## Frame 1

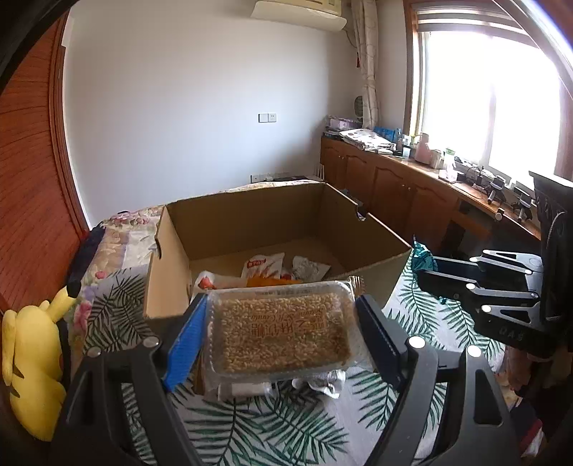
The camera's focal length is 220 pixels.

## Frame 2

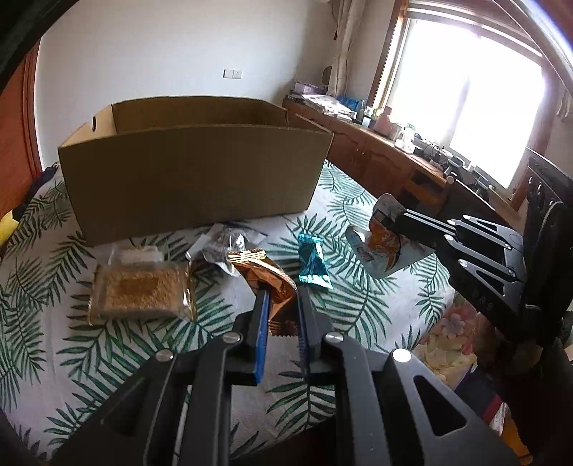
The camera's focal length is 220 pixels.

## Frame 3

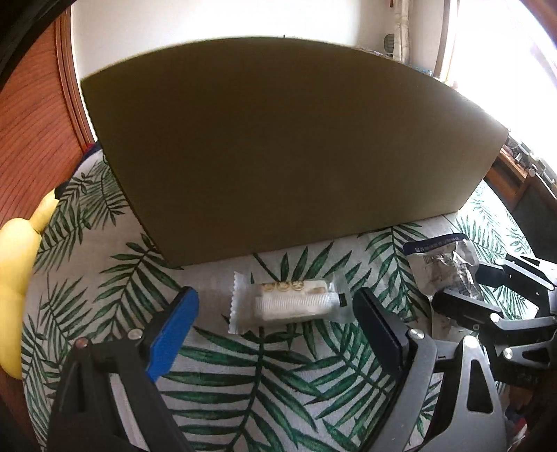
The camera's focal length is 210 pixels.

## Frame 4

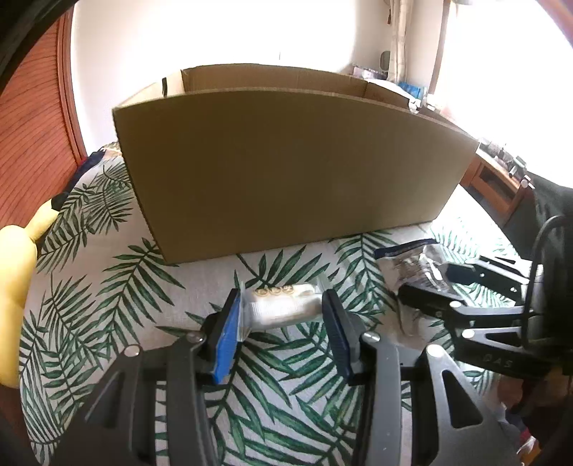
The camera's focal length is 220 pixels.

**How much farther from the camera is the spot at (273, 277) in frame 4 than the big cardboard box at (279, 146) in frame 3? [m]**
0.08

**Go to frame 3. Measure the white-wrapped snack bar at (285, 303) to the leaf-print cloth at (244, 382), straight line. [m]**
0.05

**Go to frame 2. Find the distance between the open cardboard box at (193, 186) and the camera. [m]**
0.21

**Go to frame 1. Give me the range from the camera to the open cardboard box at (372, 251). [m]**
0.32

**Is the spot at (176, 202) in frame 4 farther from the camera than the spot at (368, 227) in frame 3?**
no

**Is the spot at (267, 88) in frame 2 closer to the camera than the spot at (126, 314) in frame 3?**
no

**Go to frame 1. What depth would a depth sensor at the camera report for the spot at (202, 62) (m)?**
1.31

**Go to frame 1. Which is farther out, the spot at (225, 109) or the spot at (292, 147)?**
spot at (292, 147)

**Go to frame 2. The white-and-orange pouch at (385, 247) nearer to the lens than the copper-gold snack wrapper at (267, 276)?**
no

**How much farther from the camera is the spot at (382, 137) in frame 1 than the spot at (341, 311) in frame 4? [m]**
1.57

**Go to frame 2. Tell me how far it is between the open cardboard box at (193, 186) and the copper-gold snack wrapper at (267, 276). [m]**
0.14

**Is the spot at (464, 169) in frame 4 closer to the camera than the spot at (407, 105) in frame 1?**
yes

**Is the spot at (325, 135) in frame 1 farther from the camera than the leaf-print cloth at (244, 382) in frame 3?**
yes

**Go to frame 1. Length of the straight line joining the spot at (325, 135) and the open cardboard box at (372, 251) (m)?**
2.07

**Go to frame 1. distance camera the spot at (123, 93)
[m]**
1.15

